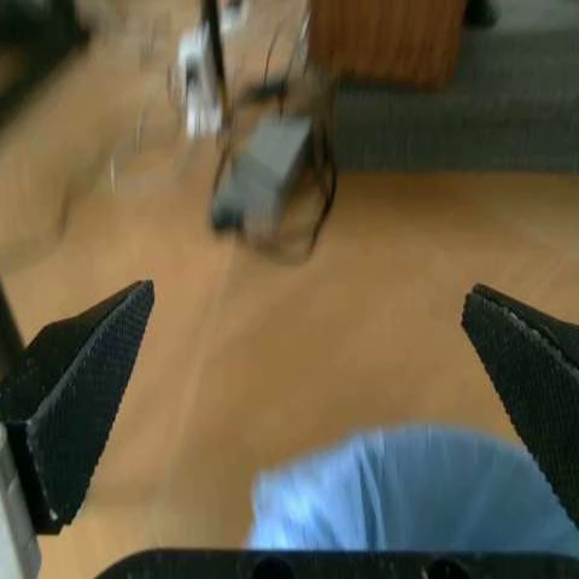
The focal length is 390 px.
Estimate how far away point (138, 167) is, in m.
0.992
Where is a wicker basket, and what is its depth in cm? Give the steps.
Pixel: (396, 41)
Edges: (310, 44), (458, 44)
Apparent span = 458 - 310 = 148 px
Real span: about 28.8 cm
Depth = focal length * real span / apparent span = 390 * 28.8 / 148 = 75.9 cm
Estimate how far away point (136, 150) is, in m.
1.041
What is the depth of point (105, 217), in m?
0.888
